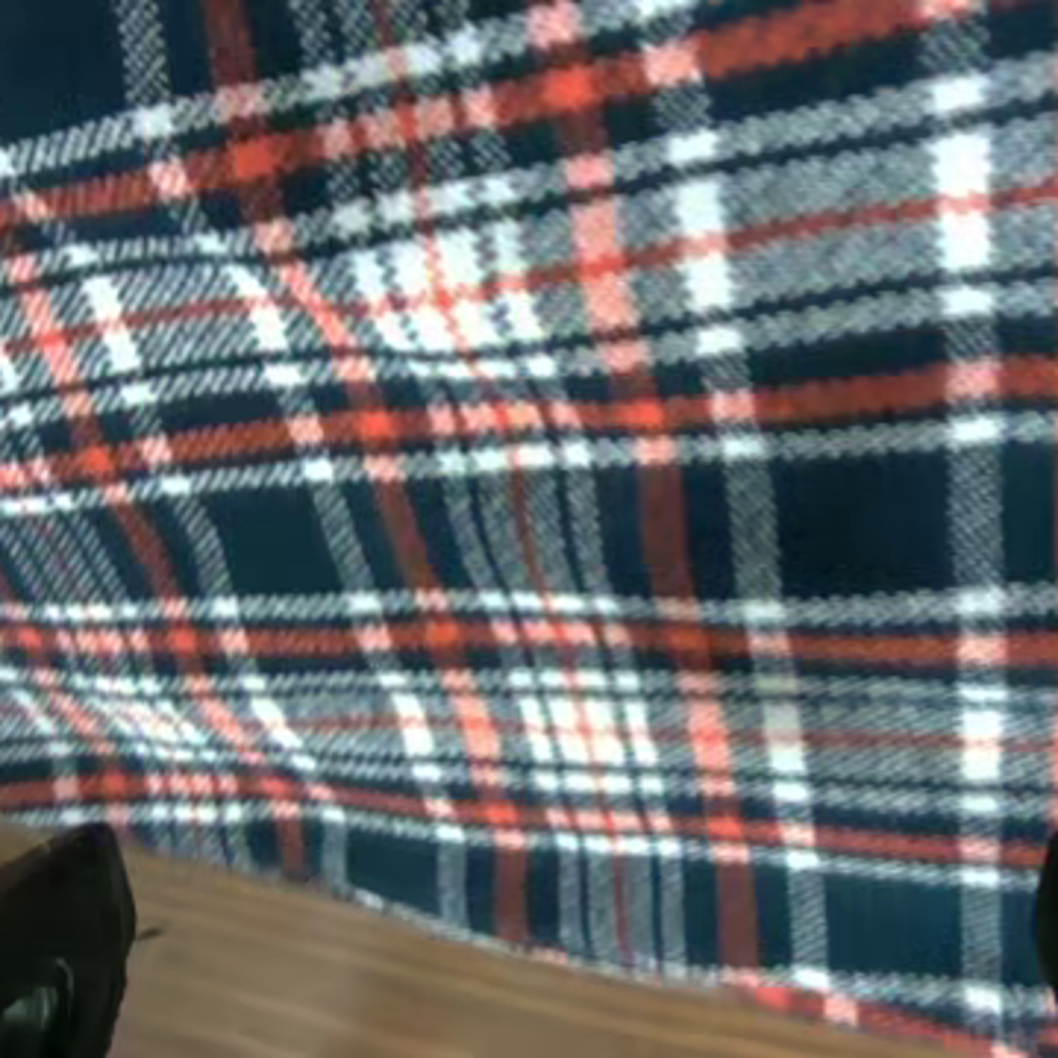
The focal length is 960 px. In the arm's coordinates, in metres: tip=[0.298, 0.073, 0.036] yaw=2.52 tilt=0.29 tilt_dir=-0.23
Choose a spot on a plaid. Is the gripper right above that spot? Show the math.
Plaid: at (598, 471)
Spot straight below the gripper: (691, 621)
Offset right in the image: about -0.014 m
Offset up in the image: about 0.021 m
Image right, in the arm's axes = (cos(yaw), sin(yaw)) = (cos(2.52), sin(2.52)) = (-0.813, 0.582)
Image up, in the arm's axes = (-sin(yaw), cos(yaw)) = (-0.582, -0.813)
Move = offset right * image right + offset up * image up = -0.014 * (-0.813, 0.582) + 0.021 * (-0.582, -0.813) = (-0.001, -0.025) m
New position = tip + move = (0.298, 0.073) + (-0.001, -0.025) = (0.297, 0.048) m
Distance to move = sqrt((-0.001)^2 + (-0.025)^2) = 0.025 m
Lined up (within 0.02 m)? 0.025 >= 0.02, so no
